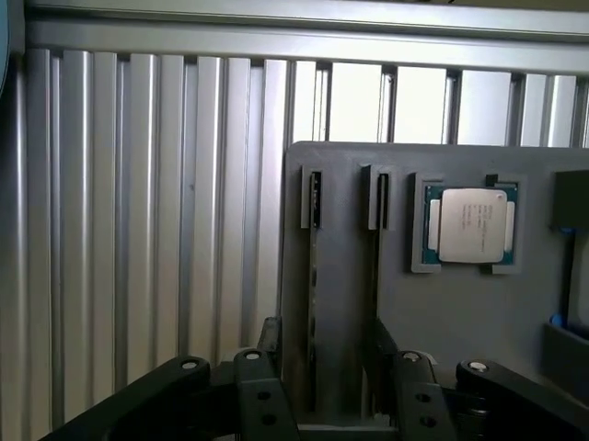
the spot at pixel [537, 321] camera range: 22 cm.
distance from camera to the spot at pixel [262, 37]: 21 cm.
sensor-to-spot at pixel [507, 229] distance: 20 cm.
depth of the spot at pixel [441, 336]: 22 cm.
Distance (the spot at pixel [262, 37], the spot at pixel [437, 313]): 20 cm.
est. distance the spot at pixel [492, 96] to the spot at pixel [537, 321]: 14 cm.
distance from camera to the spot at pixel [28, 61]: 21 cm.
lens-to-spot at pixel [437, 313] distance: 22 cm.
